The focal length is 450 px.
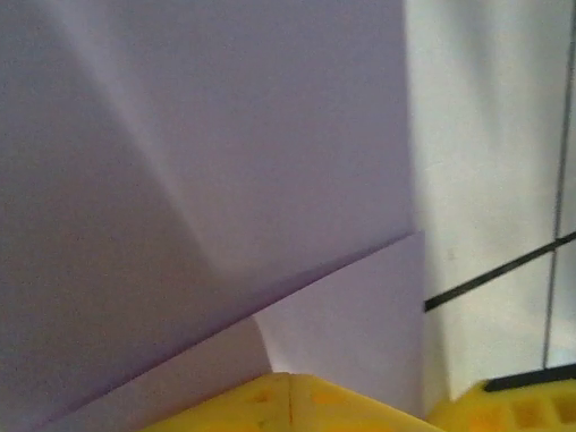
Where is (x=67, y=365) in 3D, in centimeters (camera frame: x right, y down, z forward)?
(-3.6, 2.5, 7.1)

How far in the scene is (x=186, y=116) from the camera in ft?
0.26

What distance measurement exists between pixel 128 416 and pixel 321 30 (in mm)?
85

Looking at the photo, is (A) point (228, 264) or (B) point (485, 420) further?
(B) point (485, 420)

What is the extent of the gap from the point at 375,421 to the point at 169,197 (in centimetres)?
5.1

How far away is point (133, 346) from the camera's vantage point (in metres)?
0.08

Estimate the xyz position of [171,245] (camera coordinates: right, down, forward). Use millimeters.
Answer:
(-21, 5, 80)

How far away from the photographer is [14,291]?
0.07 meters

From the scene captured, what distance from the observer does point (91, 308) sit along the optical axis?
73 millimetres

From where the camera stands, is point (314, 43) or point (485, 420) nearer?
point (314, 43)

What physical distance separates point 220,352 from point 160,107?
4.9cm

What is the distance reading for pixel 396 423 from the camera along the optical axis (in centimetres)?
7.0

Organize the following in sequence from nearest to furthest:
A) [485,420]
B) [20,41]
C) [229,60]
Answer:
[20,41] → [229,60] → [485,420]

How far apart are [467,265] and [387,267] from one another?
0.132ft

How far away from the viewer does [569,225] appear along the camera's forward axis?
0.622ft

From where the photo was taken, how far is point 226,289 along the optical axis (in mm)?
89

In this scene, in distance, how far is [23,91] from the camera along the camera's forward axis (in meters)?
0.06

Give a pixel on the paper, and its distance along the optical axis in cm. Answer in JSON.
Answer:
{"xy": [178, 162], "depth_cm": 7.9}
